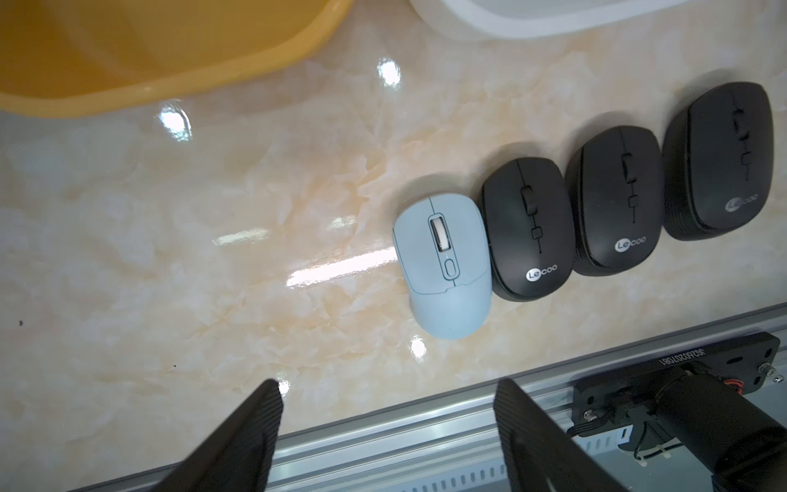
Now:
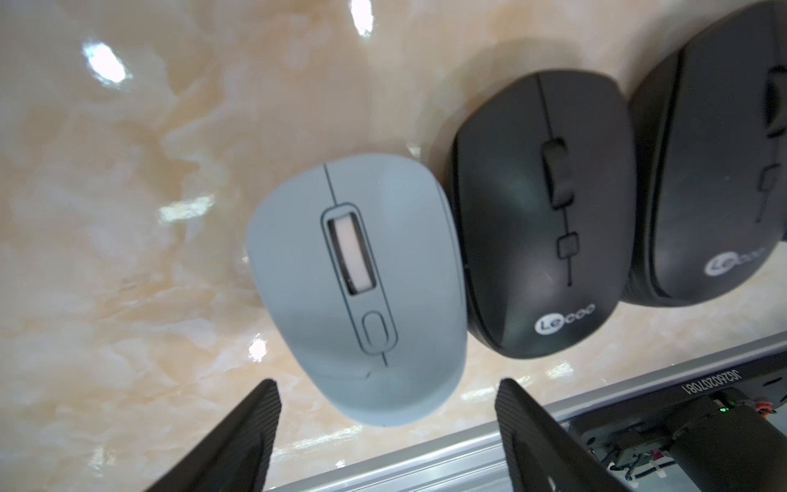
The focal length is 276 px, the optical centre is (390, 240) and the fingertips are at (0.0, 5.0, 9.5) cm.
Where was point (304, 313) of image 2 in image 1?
[418, 258]
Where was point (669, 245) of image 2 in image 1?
[594, 236]
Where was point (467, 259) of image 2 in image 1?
[490, 241]
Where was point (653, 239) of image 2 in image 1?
[585, 233]
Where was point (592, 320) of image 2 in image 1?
[558, 276]
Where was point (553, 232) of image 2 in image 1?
[529, 226]
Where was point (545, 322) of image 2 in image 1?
[531, 273]
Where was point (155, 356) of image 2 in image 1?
[324, 298]
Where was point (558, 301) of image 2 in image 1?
[536, 262]
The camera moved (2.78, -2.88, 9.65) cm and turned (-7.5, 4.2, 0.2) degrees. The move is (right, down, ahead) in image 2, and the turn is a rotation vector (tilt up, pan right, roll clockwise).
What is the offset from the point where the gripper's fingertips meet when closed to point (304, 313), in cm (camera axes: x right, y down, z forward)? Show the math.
Same point in image 1: (418, 258)
Lens distortion: small
Corrected for the turn = (418, 258) rotated by (7.5, -4.2, -0.2) degrees = (398, 222)
Parallax in x = 398 - 304 = 94 px
Pixels from centre = 398 - 390 = 8 px
Depth = (focal length · move right - pixels from centre · move ahead) / parallax = (276 · 2.78 - 8 · 9.65) / 94 = (767.28 - 77.2) / 94 = 690.08 / 94 = 7.3 cm
Right of the camera = (x - centre x) · depth / focal length = (304 - 390) · 7.3 / 276 = -2.3 cm
Down from the camera = (y - centre y) · depth / focal length = (313 - 240) · 7.3 / 276 = 1.9 cm
From the fingertips = (right, down, depth) - fingertips = (-2.3, 1.9, 7.3) - (0.0, 5.0, 9.5) = (-2.3, -3.1, -2.2) cm
Is that point where the fingertips would close? no
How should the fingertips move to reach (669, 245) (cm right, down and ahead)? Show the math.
Same point in image 1: (594, 236)
Lens distortion: small
Corrected for the turn = (594, 236) rotated by (7.5, -4.2, -0.2) degrees = (566, 200)
Parallax in x = 566 - 669 = -103 px
Pixels from centre = 566 - 390 = 176 px
Depth = (focal length · move right - pixels from centre · move ahead) / parallax = (276 · 2.78 - 176 · 9.65) / (-103) = (767.28 - 1698.4) / (-103) = -931.12 / (-103) = 9.0 cm
Right of the camera = (x - centre x) · depth / focal length = (669 - 390) · 9.0 / 276 = 9.1 cm
Down from the camera = (y - centre y) · depth / focal length = (245 - 240) · 9.0 / 276 = 0.2 cm
From the fingertips = (right, down, depth) - fingertips = (9.1, 0.2, 9.0) - (0.0, 5.0, 9.5) = (9.1, -4.8, -0.5) cm
Is that point where the fingertips would close? no
